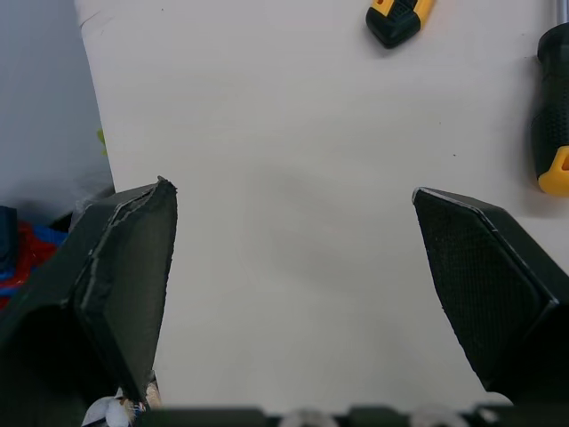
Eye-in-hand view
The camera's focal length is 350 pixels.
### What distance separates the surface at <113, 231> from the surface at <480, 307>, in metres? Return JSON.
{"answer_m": 0.072}

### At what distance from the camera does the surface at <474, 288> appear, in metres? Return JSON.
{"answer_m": 0.071}

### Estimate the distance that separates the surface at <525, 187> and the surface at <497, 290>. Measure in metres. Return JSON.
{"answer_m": 0.128}

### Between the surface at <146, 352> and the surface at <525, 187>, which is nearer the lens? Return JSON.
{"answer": "surface at <146, 352>"}

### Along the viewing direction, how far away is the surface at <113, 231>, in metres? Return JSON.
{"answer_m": 0.062}

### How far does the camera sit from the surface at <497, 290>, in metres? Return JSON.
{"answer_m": 0.065}

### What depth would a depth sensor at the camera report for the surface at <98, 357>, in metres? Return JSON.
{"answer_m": 0.059}

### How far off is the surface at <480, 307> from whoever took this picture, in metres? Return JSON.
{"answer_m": 0.069}

